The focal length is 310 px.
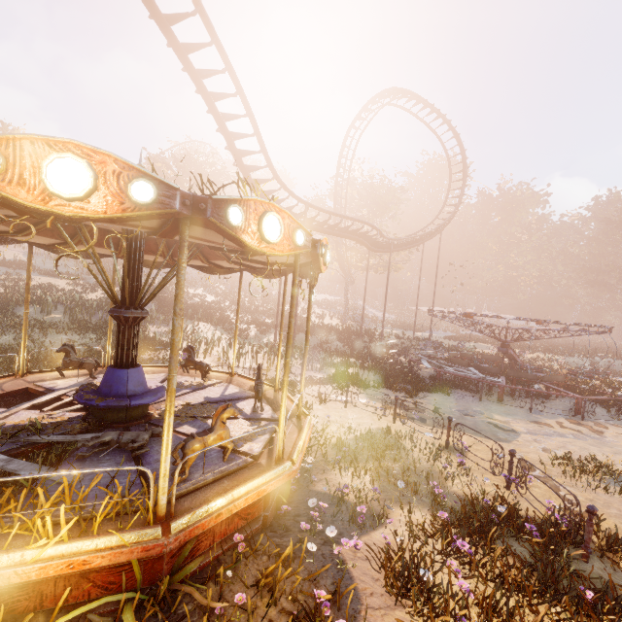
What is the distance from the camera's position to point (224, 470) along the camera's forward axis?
15.5ft

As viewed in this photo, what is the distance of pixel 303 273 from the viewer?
7906 millimetres

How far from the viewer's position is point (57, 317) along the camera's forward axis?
719 inches

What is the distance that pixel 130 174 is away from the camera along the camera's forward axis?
2.92m

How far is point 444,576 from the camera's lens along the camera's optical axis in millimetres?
4797

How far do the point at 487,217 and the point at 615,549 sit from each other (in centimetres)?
7973

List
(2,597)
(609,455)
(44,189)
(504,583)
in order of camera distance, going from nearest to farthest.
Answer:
(44,189) < (2,597) < (504,583) < (609,455)

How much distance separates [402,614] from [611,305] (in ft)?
335

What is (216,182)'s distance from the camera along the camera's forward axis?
3459 cm

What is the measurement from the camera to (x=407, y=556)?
523 centimetres

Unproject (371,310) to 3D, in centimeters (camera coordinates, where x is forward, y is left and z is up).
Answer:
(6247, -1220, 10)

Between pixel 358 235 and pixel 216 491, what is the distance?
2038 cm

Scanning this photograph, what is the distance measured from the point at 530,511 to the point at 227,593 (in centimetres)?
627

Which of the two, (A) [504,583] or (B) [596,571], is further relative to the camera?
(B) [596,571]

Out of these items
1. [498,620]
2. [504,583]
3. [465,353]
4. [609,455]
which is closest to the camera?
[498,620]

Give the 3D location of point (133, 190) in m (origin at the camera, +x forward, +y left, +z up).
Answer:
(2.91, 1.66, 1.12)

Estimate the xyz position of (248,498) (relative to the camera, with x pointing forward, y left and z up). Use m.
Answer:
(4.10, 0.83, -2.47)

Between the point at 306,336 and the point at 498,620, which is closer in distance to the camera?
the point at 498,620

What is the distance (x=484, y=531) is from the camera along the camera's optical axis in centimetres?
558

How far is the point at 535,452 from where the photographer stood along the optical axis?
31.7 feet

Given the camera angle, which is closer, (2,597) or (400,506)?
(2,597)

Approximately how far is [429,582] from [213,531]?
3004mm

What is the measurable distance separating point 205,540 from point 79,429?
10.9 ft
